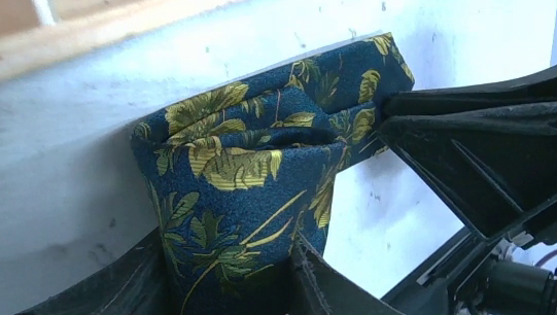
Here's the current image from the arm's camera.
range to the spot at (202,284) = 114 millimetres
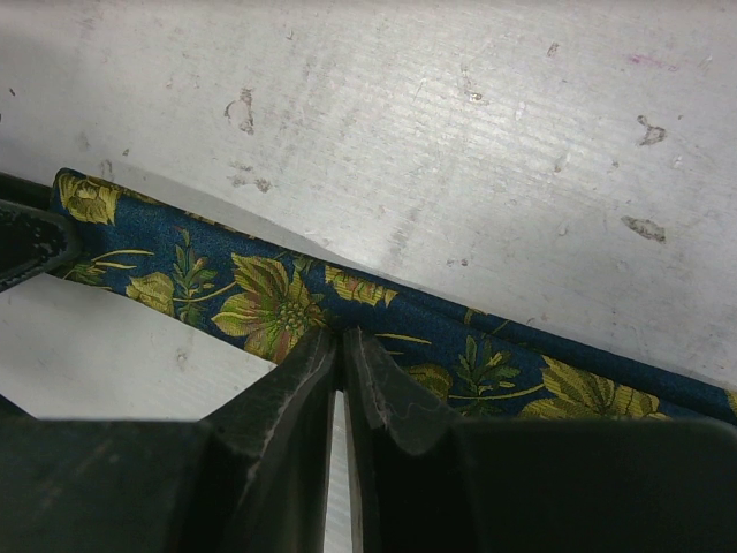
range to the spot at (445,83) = 141 millimetres
